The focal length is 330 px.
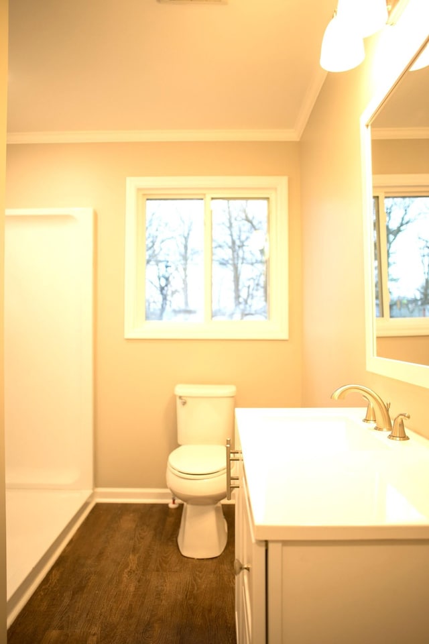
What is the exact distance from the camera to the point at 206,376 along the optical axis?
226 centimetres

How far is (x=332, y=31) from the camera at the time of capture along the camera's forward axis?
109 cm

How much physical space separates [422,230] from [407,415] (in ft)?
1.66

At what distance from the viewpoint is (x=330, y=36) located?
1098 millimetres

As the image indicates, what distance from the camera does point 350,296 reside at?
4.54ft

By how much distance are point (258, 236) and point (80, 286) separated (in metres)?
1.32

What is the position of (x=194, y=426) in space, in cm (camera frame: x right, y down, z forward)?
(-13, 66, 207)

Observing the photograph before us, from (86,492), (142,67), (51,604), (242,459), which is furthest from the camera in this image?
(86,492)

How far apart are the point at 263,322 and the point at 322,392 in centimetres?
70

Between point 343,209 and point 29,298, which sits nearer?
point 343,209

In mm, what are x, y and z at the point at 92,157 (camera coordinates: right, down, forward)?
(-859, -1158, 2307)

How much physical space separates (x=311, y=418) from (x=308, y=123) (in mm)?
1837

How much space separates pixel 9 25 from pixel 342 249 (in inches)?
71.0

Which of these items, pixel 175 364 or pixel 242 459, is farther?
pixel 175 364

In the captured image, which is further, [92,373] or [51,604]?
[92,373]

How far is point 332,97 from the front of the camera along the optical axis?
5.19 ft

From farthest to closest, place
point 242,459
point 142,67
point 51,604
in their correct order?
1. point 142,67
2. point 51,604
3. point 242,459

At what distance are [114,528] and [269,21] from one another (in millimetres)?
2748

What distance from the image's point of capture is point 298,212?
2.29 m

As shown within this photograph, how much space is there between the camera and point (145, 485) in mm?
2258

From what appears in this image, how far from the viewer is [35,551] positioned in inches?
63.0

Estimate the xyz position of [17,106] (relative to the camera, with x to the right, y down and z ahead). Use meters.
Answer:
(-1.22, -1.33, 2.02)

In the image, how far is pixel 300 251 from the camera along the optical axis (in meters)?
2.27
